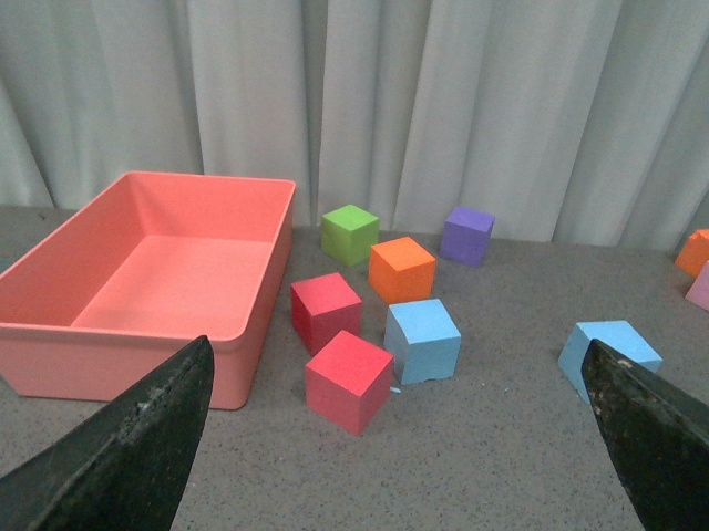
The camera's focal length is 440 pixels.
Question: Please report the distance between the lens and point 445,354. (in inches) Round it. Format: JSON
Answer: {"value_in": 18}

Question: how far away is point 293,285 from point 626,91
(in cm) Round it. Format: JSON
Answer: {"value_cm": 53}

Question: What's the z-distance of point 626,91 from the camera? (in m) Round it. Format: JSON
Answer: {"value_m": 0.60}

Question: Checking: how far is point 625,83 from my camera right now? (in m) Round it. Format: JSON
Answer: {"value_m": 0.60}

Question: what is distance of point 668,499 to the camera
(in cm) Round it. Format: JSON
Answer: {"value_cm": 8}

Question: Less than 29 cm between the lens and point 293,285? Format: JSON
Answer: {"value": false}

